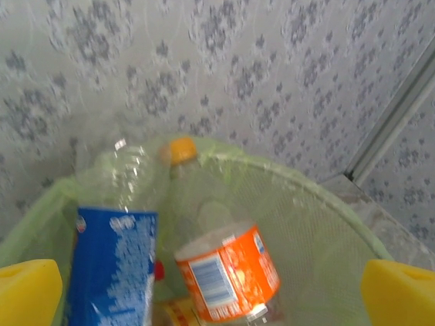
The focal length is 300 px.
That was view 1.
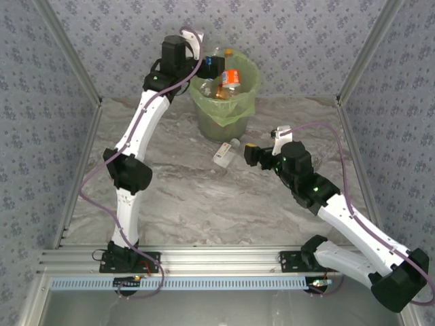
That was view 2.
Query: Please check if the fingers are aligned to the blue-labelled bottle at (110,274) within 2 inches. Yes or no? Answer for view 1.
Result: No
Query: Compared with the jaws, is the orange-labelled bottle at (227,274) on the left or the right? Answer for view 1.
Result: Right
